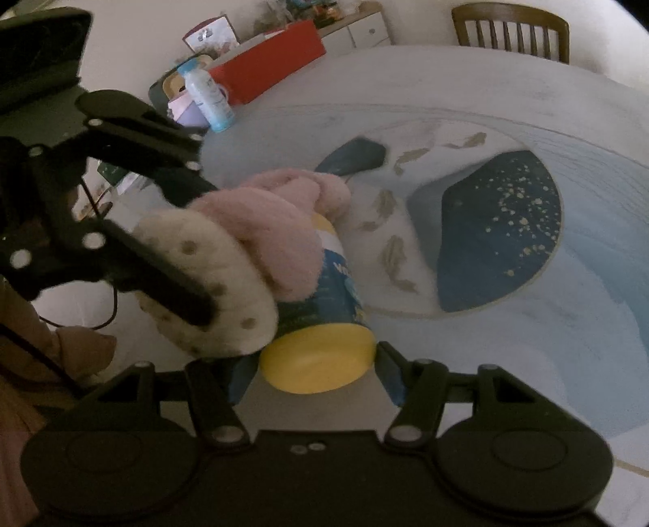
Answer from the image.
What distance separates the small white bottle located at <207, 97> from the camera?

Its depth is about 45.8 cm.

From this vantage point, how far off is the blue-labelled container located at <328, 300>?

Estimated at 13.2 cm.

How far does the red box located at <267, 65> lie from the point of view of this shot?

Somewhere near 55.0 cm.

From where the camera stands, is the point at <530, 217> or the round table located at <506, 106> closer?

The point at <530, 217> is the nearer one.

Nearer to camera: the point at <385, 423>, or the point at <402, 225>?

Going with the point at <385, 423>.

